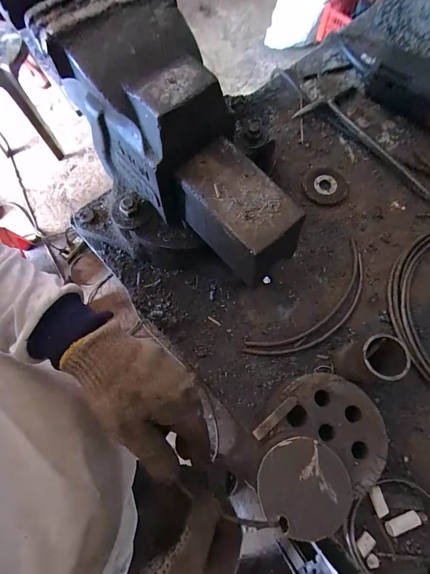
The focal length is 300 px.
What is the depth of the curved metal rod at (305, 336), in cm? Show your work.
Edges: (245, 353), (357, 245)
True size ≈ 18.6 cm
Size in the image = √((357 − 245)² + (353 − 245)²) = 156 px
Distance from the camera = focal length × true size / size in the image = 300 × 18.6 / 156 = 35.8 cm
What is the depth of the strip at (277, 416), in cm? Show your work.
Edges: (255, 437), (296, 398)
True size ≈ 5.3 cm
Size in the image = √((296 − 255)² + (437 − 398)²) = 57 px
Distance from the camera = focal length × true size / size in the image = 300 × 5.3 / 57 = 27.9 cm
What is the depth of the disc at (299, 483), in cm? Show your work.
Edges: (305, 437), (305, 541)
True size ≈ 8.3 cm
Size in the image = 541 − 437 = 104 px
Distance from the camera = focal length × true size / size in the image = 300 × 8.3 / 104 = 23.9 cm
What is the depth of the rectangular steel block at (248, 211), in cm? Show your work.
Edges: (191, 157), (286, 259)
True size ≈ 13.2 cm
Size in the image = √((286 − 191)² + (259 − 157)²) = 139 px
Distance from the camera = focal length × true size / size in the image = 300 × 13.2 / 139 = 28.5 cm
